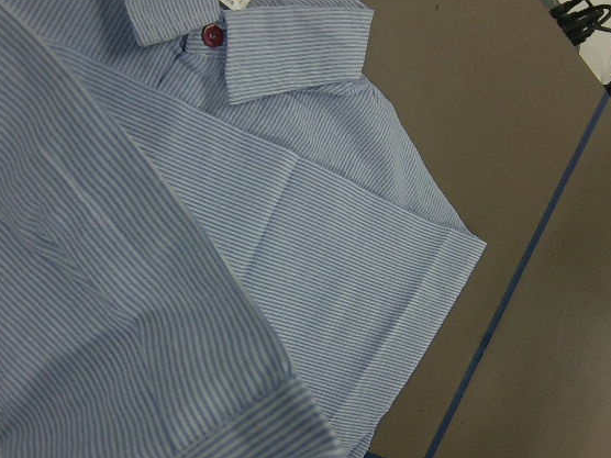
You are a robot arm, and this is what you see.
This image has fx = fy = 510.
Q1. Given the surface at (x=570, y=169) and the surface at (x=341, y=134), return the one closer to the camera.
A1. The surface at (x=341, y=134).

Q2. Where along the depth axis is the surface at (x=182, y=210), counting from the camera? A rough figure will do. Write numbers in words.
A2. Two hundred twelve millimetres.

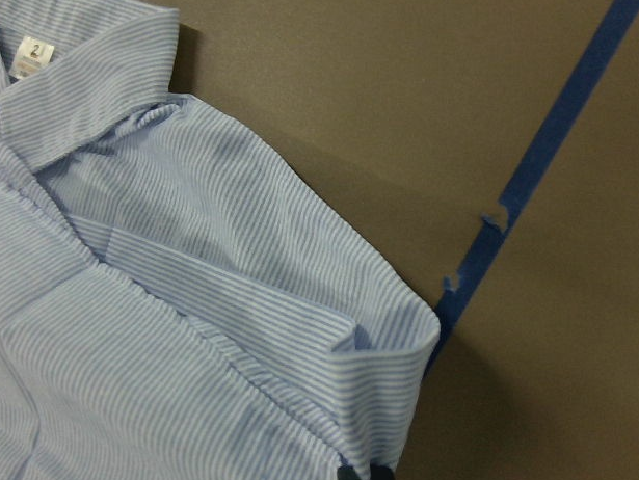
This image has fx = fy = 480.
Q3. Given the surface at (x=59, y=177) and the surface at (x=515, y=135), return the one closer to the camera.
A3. The surface at (x=515, y=135).

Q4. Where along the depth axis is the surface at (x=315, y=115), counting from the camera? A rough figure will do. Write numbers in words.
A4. Two hundred sixteen millimetres.

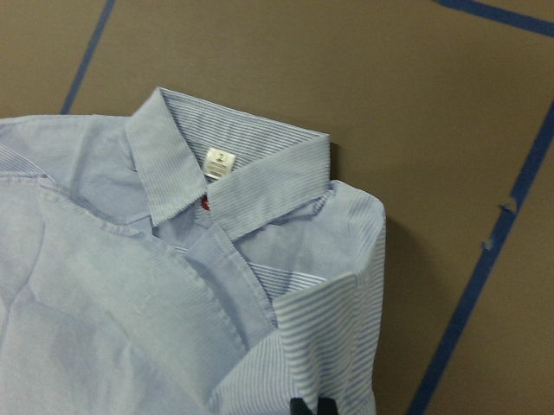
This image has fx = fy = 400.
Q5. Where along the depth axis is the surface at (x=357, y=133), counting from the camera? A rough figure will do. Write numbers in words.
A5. Three hundred eight millimetres.

